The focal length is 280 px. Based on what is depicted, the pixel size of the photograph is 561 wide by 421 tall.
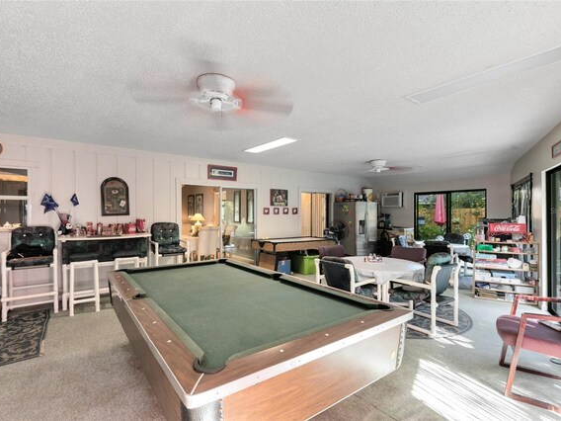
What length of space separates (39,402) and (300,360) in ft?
7.66

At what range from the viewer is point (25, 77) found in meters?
2.28

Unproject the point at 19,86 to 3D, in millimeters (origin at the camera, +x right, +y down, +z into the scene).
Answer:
(-2392, -1133, 2443)

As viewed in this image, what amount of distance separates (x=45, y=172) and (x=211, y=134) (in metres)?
2.81

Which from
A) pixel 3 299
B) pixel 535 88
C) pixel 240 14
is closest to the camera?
pixel 240 14

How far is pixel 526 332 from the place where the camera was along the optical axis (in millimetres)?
2424

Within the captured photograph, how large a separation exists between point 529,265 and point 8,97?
24.1 feet

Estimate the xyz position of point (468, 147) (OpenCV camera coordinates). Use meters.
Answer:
(3.32, -1.11, 5.06)

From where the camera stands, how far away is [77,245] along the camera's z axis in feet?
14.5

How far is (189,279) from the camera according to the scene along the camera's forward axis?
2.76m

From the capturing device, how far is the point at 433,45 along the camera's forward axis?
194cm

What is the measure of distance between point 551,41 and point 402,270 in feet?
8.30

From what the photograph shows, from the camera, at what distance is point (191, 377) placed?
1007 millimetres

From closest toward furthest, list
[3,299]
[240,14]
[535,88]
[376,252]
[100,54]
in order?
1. [240,14]
2. [100,54]
3. [535,88]
4. [3,299]
5. [376,252]

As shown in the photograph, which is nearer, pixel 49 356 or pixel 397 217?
pixel 49 356

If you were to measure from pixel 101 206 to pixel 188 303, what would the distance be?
3880 millimetres

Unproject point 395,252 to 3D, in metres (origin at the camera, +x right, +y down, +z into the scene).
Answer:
(2.00, 0.74, 4.95)

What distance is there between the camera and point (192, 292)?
2303 millimetres

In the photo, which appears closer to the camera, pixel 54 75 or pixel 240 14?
pixel 240 14

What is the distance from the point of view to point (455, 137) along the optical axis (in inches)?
173

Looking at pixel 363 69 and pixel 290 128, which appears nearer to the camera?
pixel 363 69

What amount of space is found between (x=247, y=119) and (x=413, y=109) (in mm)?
1904

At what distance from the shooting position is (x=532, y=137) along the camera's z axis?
176 inches
